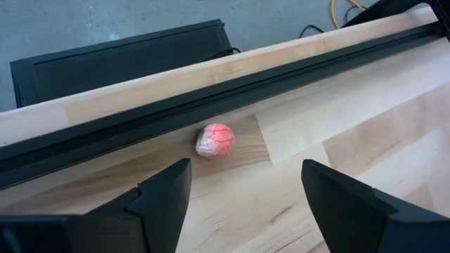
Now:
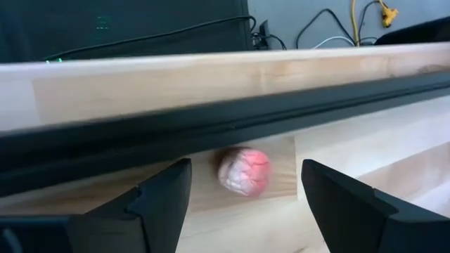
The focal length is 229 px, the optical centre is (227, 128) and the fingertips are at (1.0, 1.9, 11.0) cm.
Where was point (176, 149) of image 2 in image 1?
[159, 128]
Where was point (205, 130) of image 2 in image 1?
[176, 112]
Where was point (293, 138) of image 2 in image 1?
[254, 116]
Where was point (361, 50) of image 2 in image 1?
[297, 41]
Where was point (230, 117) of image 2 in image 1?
[190, 100]
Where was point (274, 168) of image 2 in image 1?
[243, 140]
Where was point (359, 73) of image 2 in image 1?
[297, 56]
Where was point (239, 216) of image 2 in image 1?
[223, 182]
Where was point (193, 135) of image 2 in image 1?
[169, 117]
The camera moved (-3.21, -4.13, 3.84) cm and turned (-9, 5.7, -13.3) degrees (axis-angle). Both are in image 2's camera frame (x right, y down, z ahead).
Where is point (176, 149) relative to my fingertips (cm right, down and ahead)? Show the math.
Match in image 1: (159, 128)
Lens distortion: small
Corrected for the turn = (159, 128) rotated by (9, -5.7, 13.3) degrees = (138, 72)
Disparity in y = 72 - 149 = -77 px
Pixels from centre = 72 - 128 = -56 px
Depth = (focal length * move down - pixels from centre * move ahead) / disparity = (229 * (-4.13) - (-56) * 3.84) / (-77) = (-945.77 - (-215.04)) / (-77) = -730.73 / (-77) = 9.5 cm
Right of the camera = (x - centre x) * depth / focal length = (176 - 227) * 9.5 / 229 = -2.1 cm
Down from the camera = (y - centre y) * depth / focal length = (149 - 128) * 9.5 / 229 = 0.9 cm
Offset = (right, down, depth) - fingertips = (-2.1, 0.9, 9.5) - (1.0, 1.9, 11.0) = (-3.1, -1.0, -1.5) cm
Between the fingers? maybe
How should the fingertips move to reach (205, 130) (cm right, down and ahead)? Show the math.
Match in image 1: (176, 112)
Lens distortion: small
Corrected for the turn = (176, 112) rotated by (9, -5.7, 13.3) degrees = (160, 60)
Disparity in y = 60 - 130 = -70 px
Pixels from centre = 60 - 128 = -68 px
Depth = (focal length * move down - pixels from centre * move ahead) / disparity = (229 * (-4.13) - (-68) * 3.84) / (-70) = (-945.77 - (-261.12)) / (-70) = -684.65 / (-70) = 9.8 cm
Right of the camera = (x - centre x) * depth / focal length = (205 - 227) * 9.8 / 229 = -0.9 cm
Down from the camera = (y - centre y) * depth / focal length = (130 - 128) * 9.8 / 229 = 0.1 cm
Offset = (right, down, depth) - fingertips = (-0.9, 0.1, 9.8) - (1.0, 1.9, 11.0) = (-1.9, -1.8, -1.2) cm
Between the fingers? no
